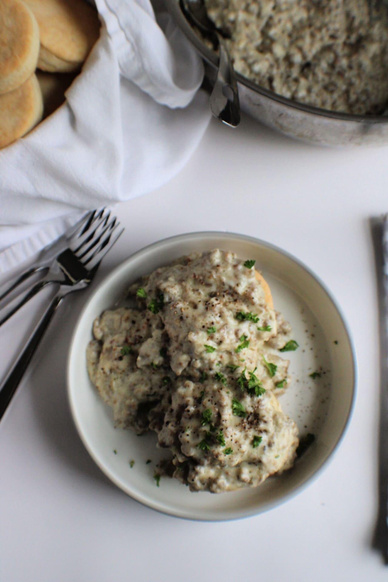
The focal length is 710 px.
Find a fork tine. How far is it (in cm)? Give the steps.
Pixel: (95, 241)
Endpoints: (80, 258), (115, 216)
Span in pixels = √((115 − 80)² + (258 − 216)²) = 55 px
Real span ≈ 4.1 cm
Depth = focal length × real span ÷ span in pixels = 710 × 4.1 ÷ 55 = 52.9 cm
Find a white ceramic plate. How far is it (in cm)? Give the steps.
Pixel: (298, 400)
Endpoints: (93, 456), (342, 318)
Span in pixels = √((342 − 93)² + (456 − 318)²) = 285 px
Real span ≈ 20.8 cm
Depth = focal length × real span ÷ span in pixels = 710 × 20.8 ÷ 285 = 51.8 cm
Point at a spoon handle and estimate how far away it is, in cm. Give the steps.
Pixel: (225, 89)
Endpoints: (219, 35), (227, 124)
Span in pixels = √((227 − 219)² + (124 − 35)²) = 89 px
Real span ≈ 6.0 cm
Depth = focal length × real span ÷ span in pixels = 710 × 6.0 ÷ 89 = 47.9 cm
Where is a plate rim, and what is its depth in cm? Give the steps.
Pixel: (294, 491)
Endpoints: (215, 521), (217, 230)
Span in pixels = √((217 − 215)² + (521 − 230)²) = 291 px
Real span ≈ 20.4 cm
Depth = focal length × real span ÷ span in pixels = 710 × 20.4 ÷ 291 = 49.8 cm
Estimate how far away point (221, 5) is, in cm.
49.8
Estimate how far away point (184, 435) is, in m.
0.476
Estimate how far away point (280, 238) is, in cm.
55.7
